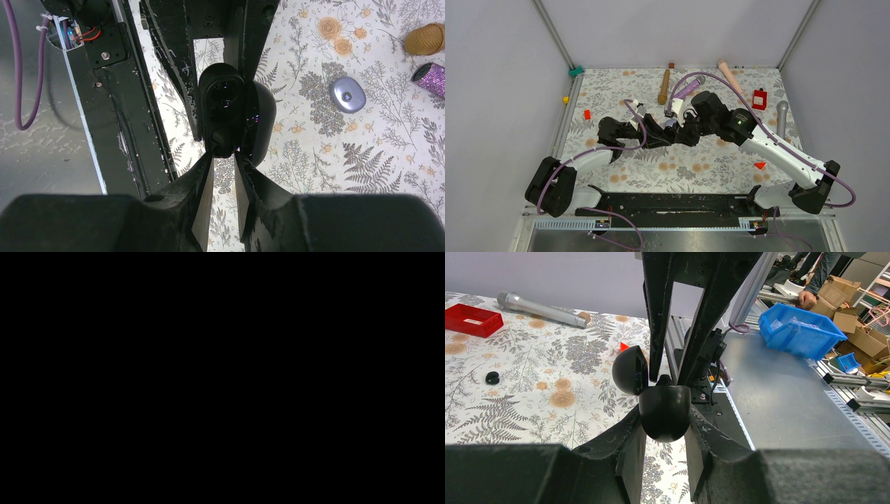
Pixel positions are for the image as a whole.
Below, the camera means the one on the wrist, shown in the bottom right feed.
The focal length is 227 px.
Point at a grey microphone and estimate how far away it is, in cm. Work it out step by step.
Position in the image: (539, 306)
Opposite edges: (497, 298), (587, 319)
Apparent size = √((587 - 497)² + (319 - 298)²) = 92 px
True size ≈ 23.4 cm
Distance from the camera = focal length · true size / apparent size = 227 · 23.4 / 92 = 57.7 cm
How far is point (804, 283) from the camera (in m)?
1.244
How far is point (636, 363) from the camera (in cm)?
10.4
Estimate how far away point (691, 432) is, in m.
0.101
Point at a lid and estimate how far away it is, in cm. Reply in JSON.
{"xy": [629, 371], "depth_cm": 10.2}
